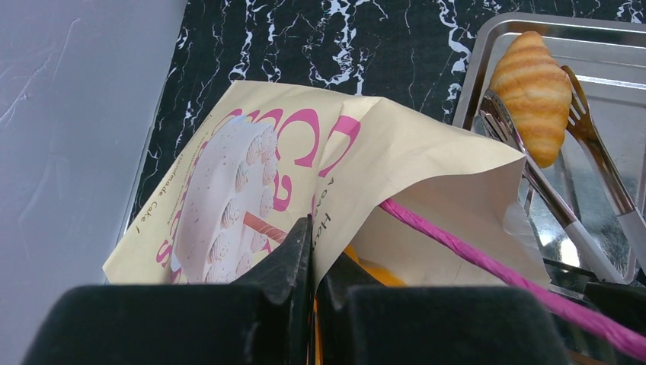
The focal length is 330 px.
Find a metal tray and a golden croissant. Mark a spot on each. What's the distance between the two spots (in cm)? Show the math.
Metal tray: pixel (597, 46), depth ≈ 34.2 cm
Golden croissant: pixel (530, 84), depth ≈ 28.9 cm
Offset across the image ≈ 11.9 cm
Depth offset = 34.2 - 28.9 = 5.3 cm
Distance = √(offset across the image² + depth offset²) = √(11.9² + 5.3²) = 13.0 cm
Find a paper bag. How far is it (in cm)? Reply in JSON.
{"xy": [299, 151], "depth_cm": 15.6}
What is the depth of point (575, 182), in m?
0.307
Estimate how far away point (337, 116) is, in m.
0.148
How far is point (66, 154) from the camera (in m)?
0.373
